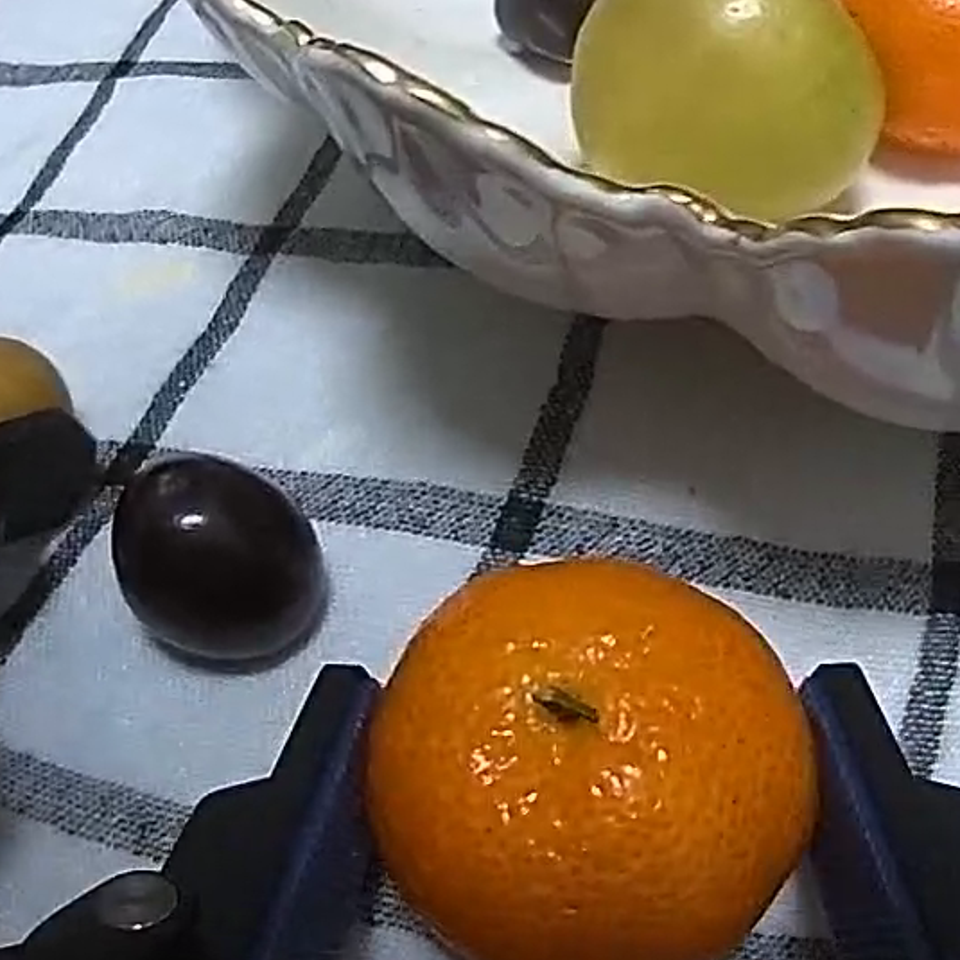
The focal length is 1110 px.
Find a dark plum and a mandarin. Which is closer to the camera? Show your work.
Dark plum: pixel (216, 558), depth ~ 13.0 cm
Mandarin: pixel (593, 774), depth ~ 9.4 cm
Compare the depths: 9.4 < 13.0
Closer to the camera: mandarin
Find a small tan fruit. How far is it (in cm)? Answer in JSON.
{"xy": [0, 388], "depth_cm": 14.7}
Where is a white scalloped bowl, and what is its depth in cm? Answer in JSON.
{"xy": [933, 325], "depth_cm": 9.9}
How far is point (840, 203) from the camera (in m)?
0.183
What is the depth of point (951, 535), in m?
0.148
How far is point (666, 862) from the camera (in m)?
0.093
